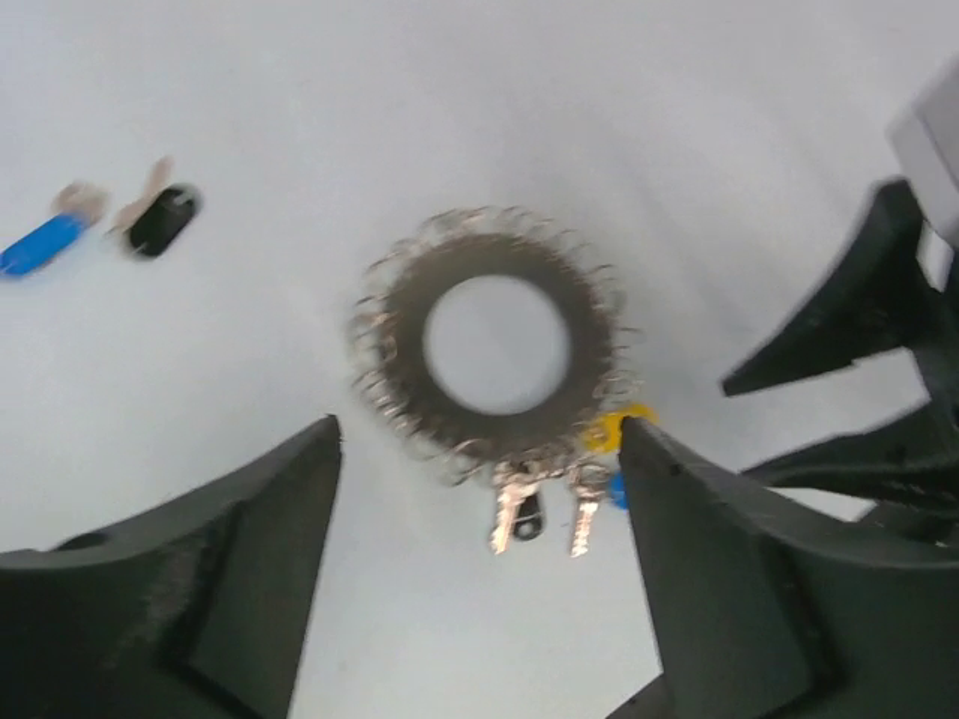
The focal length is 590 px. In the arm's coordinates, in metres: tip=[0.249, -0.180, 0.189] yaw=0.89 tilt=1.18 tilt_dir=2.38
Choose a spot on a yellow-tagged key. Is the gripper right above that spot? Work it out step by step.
Yellow-tagged key: at (604, 435)
Where the gripper would land: (423, 489)
Error right in the picture: about 0.104 m
Error up in the picture: about 0.031 m
Picture right, in the arm's axes = (cos(yaw), sin(yaw)) = (cos(0.89), sin(0.89)) = (0.629, 0.777)
Picture up, in the arm's axes = (-sin(yaw), cos(yaw)) = (-0.777, 0.629)
Move = error right * picture right + error up * picture up = 0.104 * (0.629, 0.777) + 0.031 * (-0.777, 0.629) = (0.041, 0.100) m
Target = tip + move = (0.249, -0.180) + (0.041, 0.100) = (0.290, -0.080) m
Length of the move = sqrt(0.041^2 + 0.100^2) = 0.108 m
Lined up (within 0.02 m)? 0.108 >= 0.02, so no
